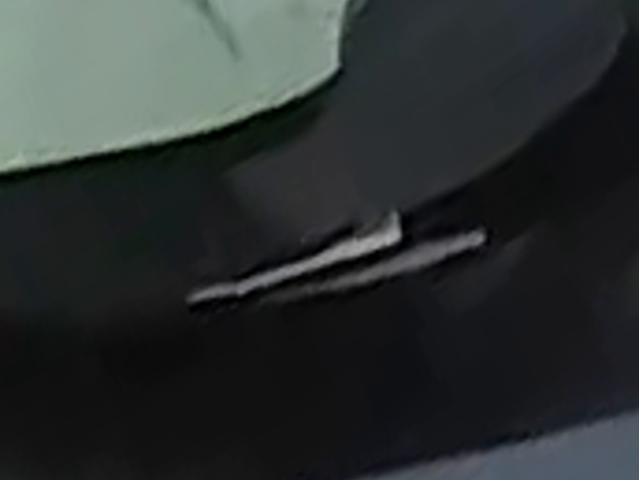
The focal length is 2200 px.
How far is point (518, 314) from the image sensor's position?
562mm

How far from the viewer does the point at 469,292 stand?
1.824 ft

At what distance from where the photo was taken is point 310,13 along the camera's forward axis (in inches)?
27.12

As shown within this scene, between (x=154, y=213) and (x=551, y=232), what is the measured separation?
3.95 inches

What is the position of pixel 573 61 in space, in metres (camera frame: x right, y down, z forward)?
(0.061, -0.043, 0.538)

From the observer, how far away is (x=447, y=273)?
552 mm

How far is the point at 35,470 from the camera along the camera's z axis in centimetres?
52.1

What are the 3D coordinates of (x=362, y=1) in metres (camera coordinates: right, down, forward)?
(0.011, -0.064, 0.596)

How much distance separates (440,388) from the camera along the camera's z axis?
0.563 metres

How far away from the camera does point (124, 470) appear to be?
53.5cm

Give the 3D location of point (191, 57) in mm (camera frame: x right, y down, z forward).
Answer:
(-40, -56, 678)

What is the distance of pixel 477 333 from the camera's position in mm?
561

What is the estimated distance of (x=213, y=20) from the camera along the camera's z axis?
0.693m

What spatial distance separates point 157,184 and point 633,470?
0.157 metres
